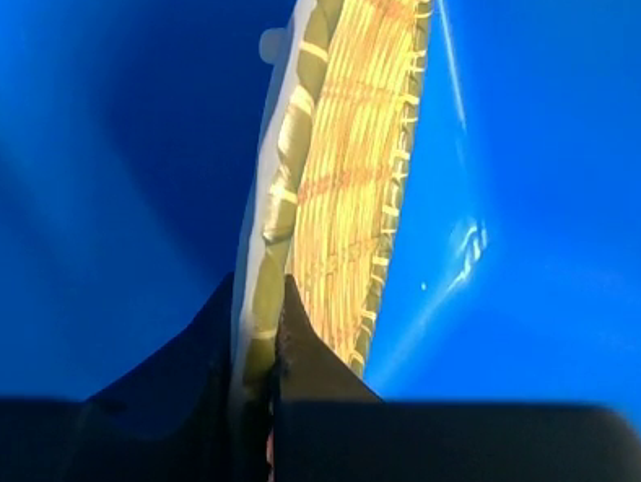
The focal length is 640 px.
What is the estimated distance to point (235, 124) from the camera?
8.07 inches

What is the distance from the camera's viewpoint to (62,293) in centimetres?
17.4

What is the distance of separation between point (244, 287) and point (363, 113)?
0.10m

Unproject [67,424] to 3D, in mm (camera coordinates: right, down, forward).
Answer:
(-13, 10, 33)

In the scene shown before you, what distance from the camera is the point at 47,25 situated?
154mm

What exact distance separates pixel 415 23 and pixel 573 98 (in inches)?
3.41

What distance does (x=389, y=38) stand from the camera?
0.19 metres

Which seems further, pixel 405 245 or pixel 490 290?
pixel 490 290

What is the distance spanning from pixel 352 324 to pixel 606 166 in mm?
132

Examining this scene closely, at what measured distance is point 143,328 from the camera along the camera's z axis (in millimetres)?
197

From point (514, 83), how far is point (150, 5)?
15.7 cm

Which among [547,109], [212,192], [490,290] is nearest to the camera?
[212,192]

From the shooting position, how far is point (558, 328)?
0.29 metres

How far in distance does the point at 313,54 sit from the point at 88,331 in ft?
0.40

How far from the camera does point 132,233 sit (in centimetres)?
18.6

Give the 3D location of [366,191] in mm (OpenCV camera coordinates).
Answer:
(14, -16, 204)

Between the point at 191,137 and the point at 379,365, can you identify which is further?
the point at 379,365

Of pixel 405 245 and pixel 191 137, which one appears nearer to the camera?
pixel 191 137

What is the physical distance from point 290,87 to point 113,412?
0.05 metres

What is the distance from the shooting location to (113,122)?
6.84 inches

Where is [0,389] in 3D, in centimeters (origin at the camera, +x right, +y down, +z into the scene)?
(-8.5, 4.0, 16.7)

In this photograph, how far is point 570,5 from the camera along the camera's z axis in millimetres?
230

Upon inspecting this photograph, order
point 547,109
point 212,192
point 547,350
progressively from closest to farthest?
1. point 212,192
2. point 547,109
3. point 547,350
